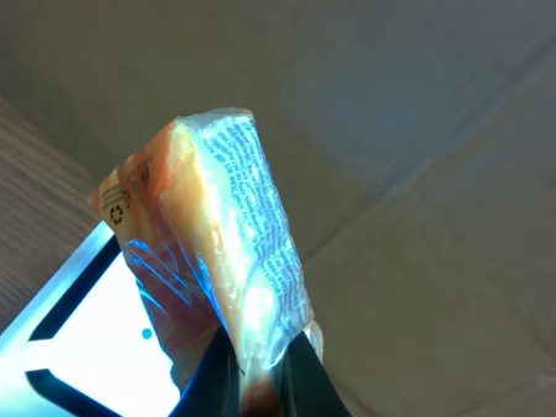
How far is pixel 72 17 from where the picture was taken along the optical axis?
0.814ft

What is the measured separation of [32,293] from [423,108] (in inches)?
8.43

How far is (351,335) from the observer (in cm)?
27.3

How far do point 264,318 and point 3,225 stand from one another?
200mm

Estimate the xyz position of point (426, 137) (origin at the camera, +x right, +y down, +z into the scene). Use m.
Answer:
(0.072, -0.035, 0.196)

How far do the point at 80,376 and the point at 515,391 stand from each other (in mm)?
244

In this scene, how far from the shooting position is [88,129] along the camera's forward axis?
28.1 cm

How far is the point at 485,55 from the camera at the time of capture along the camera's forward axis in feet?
0.56

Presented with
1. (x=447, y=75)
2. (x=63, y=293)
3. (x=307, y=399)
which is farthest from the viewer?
(x=447, y=75)

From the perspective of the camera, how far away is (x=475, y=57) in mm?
172

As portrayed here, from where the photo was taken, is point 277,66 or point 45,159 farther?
point 45,159

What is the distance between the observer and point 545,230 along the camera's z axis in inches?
7.69

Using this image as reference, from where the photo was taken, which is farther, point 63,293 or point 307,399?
point 63,293

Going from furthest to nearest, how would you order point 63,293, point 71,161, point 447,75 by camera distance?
point 71,161
point 447,75
point 63,293

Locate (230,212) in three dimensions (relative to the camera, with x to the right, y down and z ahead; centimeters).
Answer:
(-0.9, 0.1, 7.9)

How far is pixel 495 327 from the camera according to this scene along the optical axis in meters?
0.23

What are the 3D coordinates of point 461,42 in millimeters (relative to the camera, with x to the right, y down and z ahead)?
(79, -71, 172)

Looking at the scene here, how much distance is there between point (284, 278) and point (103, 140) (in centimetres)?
23.8

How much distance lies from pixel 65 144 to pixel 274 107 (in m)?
0.15

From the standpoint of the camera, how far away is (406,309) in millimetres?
248

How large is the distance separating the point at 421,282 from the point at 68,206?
216 millimetres

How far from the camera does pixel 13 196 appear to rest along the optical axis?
229mm

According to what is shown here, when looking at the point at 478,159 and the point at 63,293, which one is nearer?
the point at 63,293
